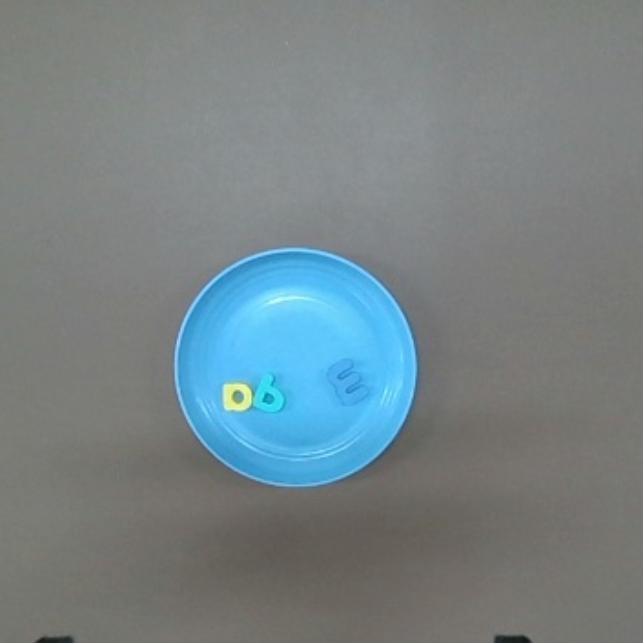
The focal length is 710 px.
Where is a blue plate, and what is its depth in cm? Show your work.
Position in the image: (295, 348)
Opposite edges: (175, 367), (416, 367)
Size in pixels = 416 - 175 = 241 px
Actual size ≈ 19.6 cm
Depth = focal length · actual size / size in pixels = 710 · 19.6 / 241 = 57.7 cm
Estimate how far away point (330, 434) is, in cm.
60.2
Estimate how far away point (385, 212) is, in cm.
58.1
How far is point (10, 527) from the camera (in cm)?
62.2
